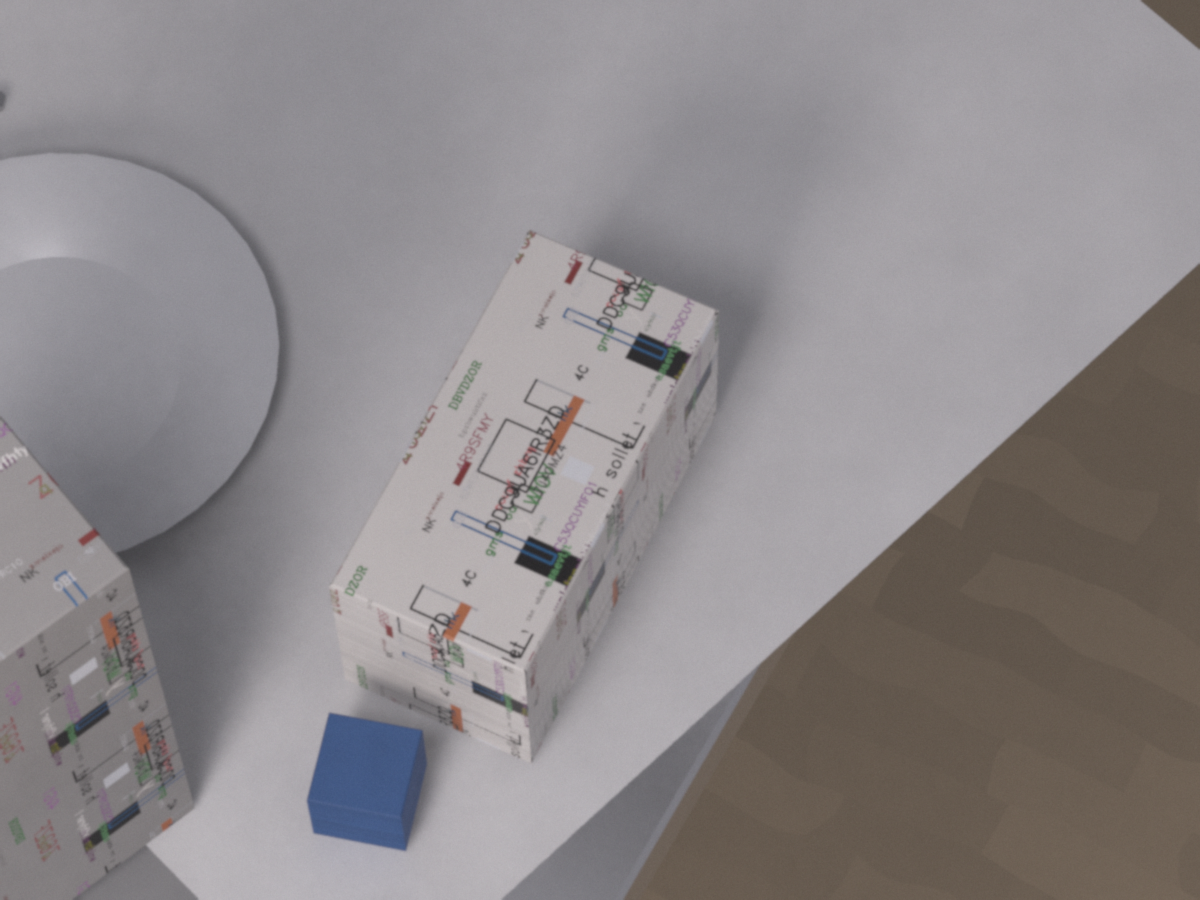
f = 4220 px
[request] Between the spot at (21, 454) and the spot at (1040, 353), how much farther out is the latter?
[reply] That's about 0.21 metres.
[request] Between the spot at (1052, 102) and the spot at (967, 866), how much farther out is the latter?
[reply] That's about 0.87 metres.
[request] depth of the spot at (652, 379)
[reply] Somewhere near 1.25 metres.
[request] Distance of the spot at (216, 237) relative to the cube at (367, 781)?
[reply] My estimate is 0.20 metres.
